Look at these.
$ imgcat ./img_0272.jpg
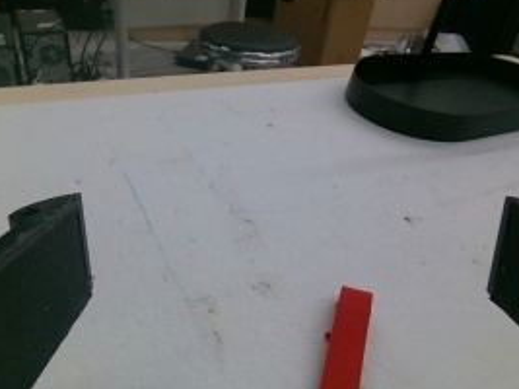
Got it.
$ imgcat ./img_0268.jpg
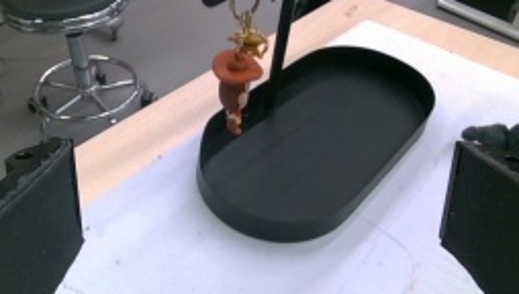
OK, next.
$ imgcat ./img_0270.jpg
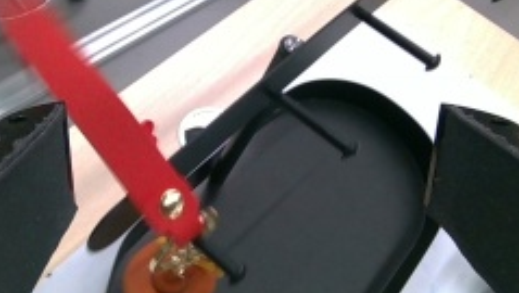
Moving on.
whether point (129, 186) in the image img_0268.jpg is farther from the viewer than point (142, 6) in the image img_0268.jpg no
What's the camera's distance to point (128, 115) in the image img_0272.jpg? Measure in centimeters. 37.1 cm
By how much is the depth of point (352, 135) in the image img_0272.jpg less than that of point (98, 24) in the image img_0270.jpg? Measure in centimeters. 77.4 cm
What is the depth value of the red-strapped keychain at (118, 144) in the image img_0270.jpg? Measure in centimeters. 14.6 cm
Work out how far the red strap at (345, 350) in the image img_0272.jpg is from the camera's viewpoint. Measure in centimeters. 19.4 cm
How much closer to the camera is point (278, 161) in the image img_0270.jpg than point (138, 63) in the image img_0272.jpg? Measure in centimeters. 177.6 cm
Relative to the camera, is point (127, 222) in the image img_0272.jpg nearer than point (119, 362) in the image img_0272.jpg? no
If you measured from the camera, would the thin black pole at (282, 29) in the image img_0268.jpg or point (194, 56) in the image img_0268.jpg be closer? the thin black pole at (282, 29) in the image img_0268.jpg
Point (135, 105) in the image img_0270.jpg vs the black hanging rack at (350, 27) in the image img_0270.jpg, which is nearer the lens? the black hanging rack at (350, 27) in the image img_0270.jpg
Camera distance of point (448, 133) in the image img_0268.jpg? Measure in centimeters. 48.9 cm
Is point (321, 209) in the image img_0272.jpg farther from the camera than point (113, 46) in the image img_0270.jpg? no
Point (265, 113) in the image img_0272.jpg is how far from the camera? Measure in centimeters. 41.4 cm
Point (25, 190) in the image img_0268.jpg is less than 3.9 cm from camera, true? no
